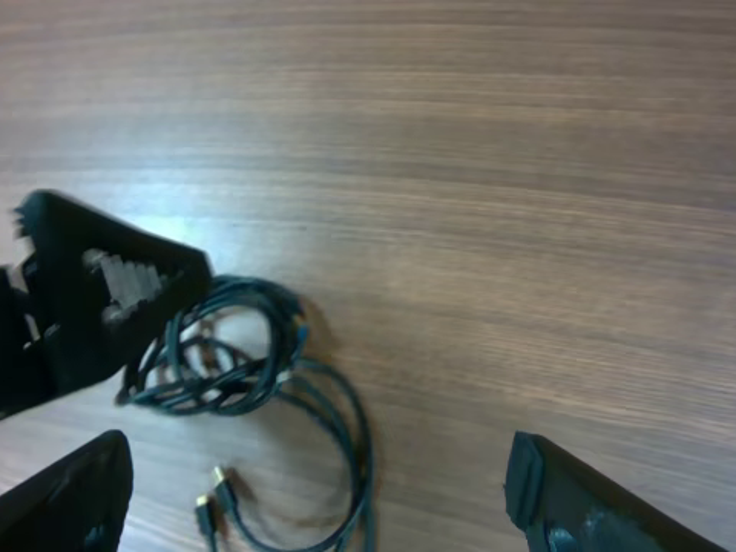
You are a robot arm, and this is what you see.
> I'd like to know the distance between the point at (170, 42) and the point at (175, 502). [m] Roughly is fine.
0.40
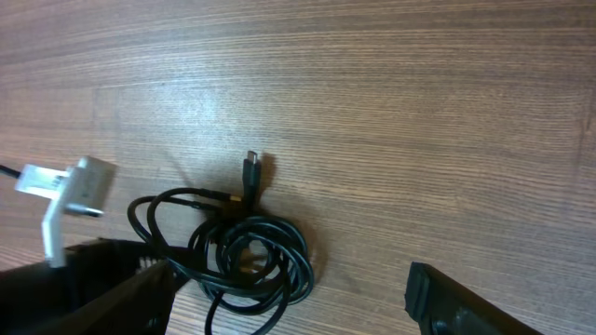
> I'd like to know the distance between the point at (474, 273) and the point at (294, 315). [m] Roughly is fine.
0.16
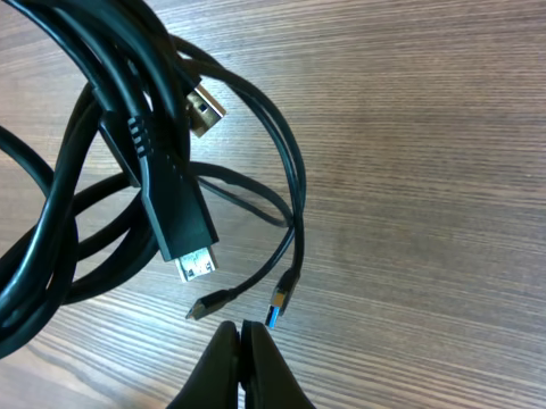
> I'd like to know the distance between the point at (135, 348) and the point at (182, 131). [m] Roughly is fine.
0.35
